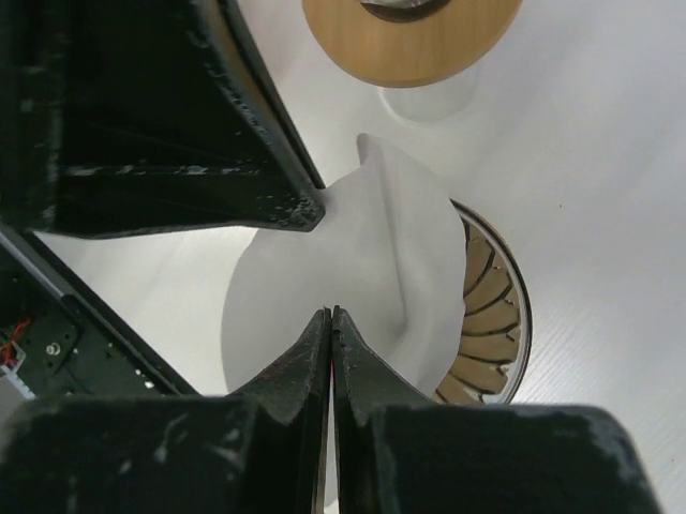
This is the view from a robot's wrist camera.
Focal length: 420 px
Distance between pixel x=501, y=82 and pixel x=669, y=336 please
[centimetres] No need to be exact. 23 centimetres
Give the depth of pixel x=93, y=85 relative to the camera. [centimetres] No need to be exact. 8 centimetres
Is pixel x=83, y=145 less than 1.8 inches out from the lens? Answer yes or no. No
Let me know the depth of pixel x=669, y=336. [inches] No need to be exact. 12 inches
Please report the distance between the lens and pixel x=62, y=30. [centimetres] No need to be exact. 6 centimetres
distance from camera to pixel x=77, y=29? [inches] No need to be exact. 3 inches
